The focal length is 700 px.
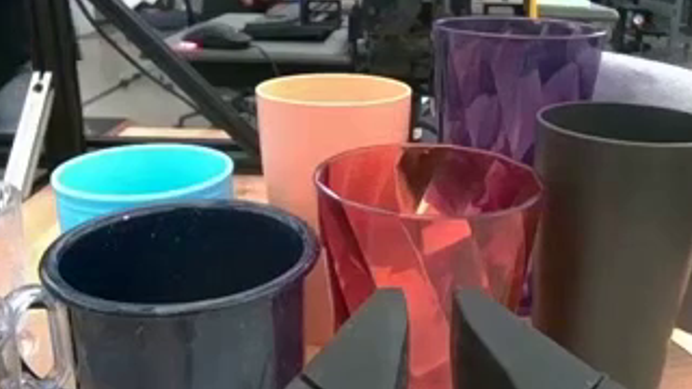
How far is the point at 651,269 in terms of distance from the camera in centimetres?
29.8

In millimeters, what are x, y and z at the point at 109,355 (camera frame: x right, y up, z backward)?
(-79, -54, -237)

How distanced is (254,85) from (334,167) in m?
0.92

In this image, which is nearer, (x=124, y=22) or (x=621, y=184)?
(x=621, y=184)

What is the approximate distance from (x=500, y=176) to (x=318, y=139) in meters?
0.09

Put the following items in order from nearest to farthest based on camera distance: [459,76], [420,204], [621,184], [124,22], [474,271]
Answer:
[474,271] < [621,184] < [420,204] < [459,76] < [124,22]

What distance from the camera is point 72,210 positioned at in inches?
12.61

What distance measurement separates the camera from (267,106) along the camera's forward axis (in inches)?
13.62

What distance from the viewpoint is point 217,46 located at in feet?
4.07

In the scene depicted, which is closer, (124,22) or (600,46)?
(600,46)

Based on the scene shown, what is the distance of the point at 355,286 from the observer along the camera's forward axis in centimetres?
26.8

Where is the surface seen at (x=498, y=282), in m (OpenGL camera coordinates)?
(0.056, -0.032, -0.258)

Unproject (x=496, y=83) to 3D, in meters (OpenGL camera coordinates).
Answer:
(0.076, 0.057, -0.355)

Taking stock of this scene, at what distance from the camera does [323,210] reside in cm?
27.6

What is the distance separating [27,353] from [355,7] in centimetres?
34.8

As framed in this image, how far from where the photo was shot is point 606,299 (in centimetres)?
30.8

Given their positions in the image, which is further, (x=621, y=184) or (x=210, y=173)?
(x=210, y=173)

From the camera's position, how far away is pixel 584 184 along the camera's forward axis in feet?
0.95

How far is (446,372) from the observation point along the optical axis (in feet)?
0.91

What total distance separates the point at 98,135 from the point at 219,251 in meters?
0.58

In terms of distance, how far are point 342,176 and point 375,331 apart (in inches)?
8.80

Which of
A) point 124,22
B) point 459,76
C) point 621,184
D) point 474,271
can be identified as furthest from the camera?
point 124,22

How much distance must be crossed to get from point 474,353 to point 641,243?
23.3cm
